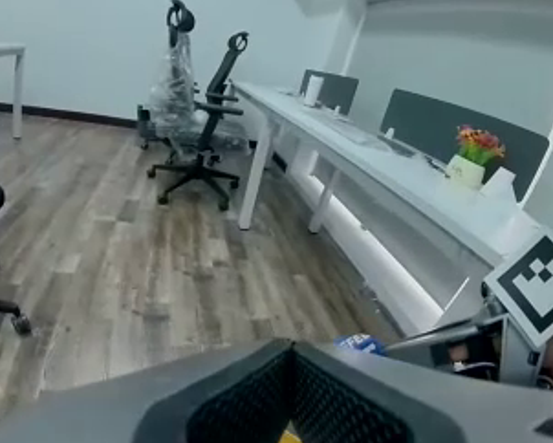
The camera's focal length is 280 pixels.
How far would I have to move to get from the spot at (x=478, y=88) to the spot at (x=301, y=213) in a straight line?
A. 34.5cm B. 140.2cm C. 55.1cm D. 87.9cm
B.
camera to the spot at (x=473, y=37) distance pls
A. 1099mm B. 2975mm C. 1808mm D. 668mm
A.
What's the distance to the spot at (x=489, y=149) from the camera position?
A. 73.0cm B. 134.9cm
A.
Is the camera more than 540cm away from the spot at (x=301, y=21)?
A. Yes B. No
B.
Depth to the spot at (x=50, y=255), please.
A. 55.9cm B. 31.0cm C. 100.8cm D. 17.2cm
C.
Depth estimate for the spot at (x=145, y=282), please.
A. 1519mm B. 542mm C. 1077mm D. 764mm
C.
